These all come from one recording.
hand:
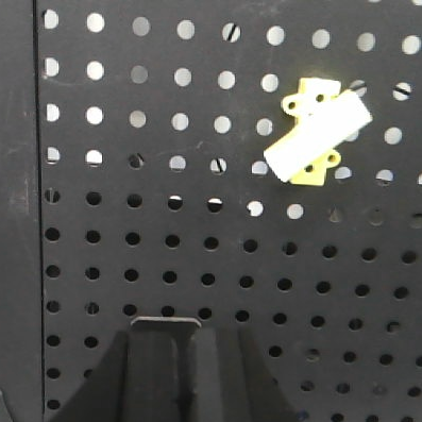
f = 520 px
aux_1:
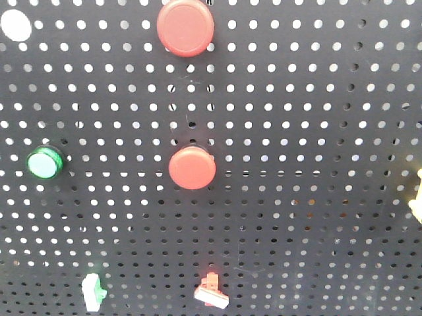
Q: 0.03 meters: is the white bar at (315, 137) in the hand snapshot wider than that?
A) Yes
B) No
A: B)
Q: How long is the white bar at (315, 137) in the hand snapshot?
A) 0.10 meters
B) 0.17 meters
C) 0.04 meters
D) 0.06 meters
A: C)
